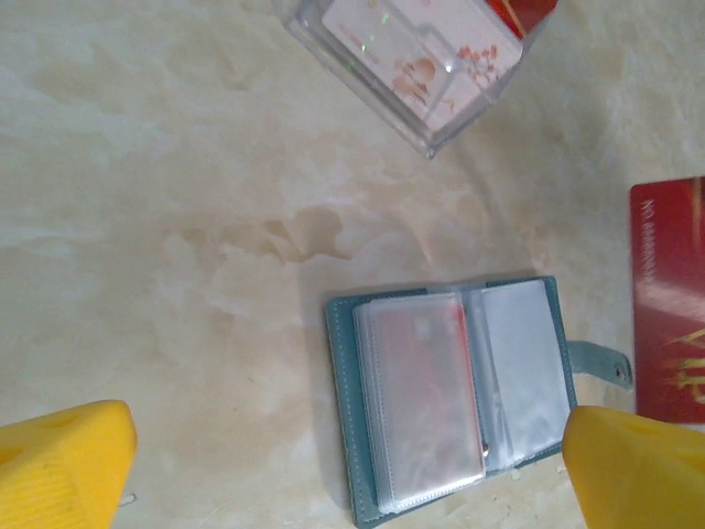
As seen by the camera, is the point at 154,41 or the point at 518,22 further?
the point at 518,22

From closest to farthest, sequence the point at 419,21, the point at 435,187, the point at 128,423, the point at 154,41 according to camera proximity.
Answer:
the point at 128,423 → the point at 154,41 → the point at 419,21 → the point at 435,187

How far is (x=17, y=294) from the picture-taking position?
151mm

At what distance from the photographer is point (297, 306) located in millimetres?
199

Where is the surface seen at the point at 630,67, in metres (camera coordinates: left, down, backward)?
(-0.257, -0.181, -0.386)

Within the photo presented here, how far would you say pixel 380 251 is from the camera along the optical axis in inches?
8.87

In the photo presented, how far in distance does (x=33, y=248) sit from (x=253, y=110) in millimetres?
109

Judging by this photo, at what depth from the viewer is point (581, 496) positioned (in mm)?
89

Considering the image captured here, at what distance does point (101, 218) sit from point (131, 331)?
0.04 meters

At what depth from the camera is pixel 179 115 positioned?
0.19 metres

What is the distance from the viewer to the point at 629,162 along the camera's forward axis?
35.7cm

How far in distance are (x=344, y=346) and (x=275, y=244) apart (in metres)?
0.06

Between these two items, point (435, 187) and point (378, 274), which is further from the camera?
point (435, 187)

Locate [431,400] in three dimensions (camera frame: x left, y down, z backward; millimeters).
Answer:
(-42, 64, -210)

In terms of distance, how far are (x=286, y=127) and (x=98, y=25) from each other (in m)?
0.09

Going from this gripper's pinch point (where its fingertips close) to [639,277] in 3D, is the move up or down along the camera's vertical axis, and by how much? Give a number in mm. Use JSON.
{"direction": "up", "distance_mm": 31}

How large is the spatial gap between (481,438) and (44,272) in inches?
8.16

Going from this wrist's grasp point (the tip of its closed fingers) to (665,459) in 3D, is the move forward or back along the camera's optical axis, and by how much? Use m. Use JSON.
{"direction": "back", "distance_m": 0.026}

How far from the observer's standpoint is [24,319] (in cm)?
15.0

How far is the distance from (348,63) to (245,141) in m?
0.08

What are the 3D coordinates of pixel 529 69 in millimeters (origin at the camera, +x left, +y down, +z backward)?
(-134, -145, -314)

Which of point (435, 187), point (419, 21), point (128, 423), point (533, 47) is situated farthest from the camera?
point (533, 47)

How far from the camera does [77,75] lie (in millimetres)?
172

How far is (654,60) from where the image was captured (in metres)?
0.41

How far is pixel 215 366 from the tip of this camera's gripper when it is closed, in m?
0.10

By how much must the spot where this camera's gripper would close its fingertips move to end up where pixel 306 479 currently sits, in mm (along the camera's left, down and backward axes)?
(17, 57, -93)
